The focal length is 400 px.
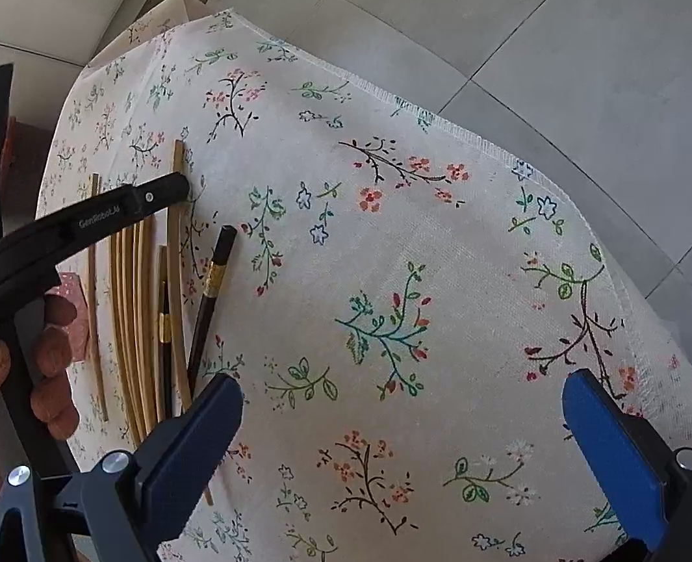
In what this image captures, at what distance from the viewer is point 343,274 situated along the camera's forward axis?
17.4cm

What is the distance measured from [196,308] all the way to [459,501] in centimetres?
18.0

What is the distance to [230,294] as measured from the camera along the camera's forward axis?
0.709ft

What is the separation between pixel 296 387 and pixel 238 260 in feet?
0.242

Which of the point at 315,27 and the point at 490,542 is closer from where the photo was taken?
the point at 490,542

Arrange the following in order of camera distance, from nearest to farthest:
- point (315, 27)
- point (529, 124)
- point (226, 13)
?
point (226, 13) → point (529, 124) → point (315, 27)

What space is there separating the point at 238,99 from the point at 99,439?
38.6 centimetres

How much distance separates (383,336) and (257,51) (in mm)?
215

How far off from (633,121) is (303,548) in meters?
0.459

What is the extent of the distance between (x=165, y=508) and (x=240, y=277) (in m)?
0.150

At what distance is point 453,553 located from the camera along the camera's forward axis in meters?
0.150

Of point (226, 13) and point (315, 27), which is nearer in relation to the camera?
point (226, 13)

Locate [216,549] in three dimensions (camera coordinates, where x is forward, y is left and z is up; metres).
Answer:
(0.252, 0.109, -0.208)

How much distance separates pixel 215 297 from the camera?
0.726 ft

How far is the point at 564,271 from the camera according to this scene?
0.140 m

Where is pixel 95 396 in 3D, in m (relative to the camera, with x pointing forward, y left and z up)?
(0.355, 0.271, -0.123)

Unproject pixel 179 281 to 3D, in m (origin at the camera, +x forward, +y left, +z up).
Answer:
(0.244, 0.108, -0.001)

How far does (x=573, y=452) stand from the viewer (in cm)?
12.2

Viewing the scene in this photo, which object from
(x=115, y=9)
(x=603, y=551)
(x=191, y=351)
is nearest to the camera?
(x=603, y=551)

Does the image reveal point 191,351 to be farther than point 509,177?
Yes

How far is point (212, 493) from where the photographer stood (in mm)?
243

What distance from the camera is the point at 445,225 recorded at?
0.498 feet

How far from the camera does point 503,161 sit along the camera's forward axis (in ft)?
0.511
